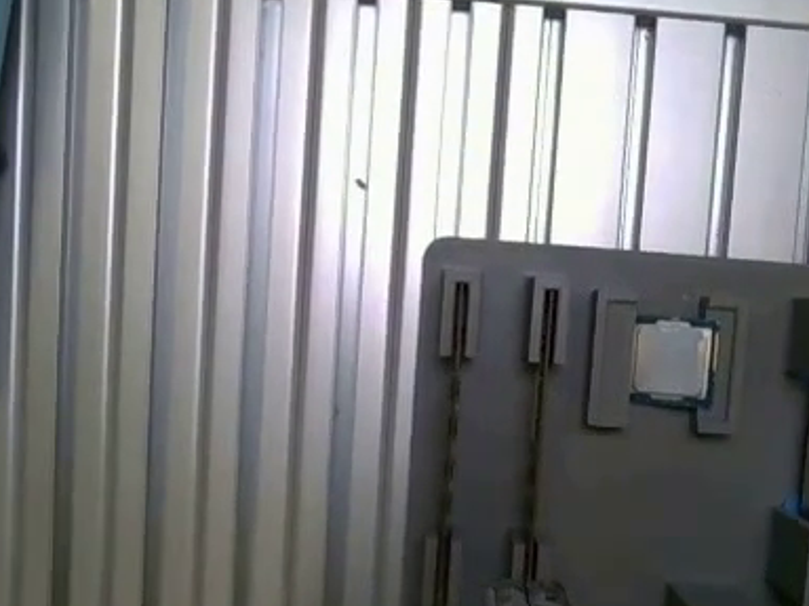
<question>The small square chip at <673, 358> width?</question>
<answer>about 3.3 centimeters</answer>
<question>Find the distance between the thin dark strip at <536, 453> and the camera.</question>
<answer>about 35.5 centimeters</answer>
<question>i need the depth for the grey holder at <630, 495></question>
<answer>about 36.2 centimeters</answer>
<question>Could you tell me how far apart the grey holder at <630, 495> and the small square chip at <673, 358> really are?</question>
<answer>about 6.2 centimeters</answer>
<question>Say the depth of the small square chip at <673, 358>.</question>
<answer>about 35.0 centimeters</answer>
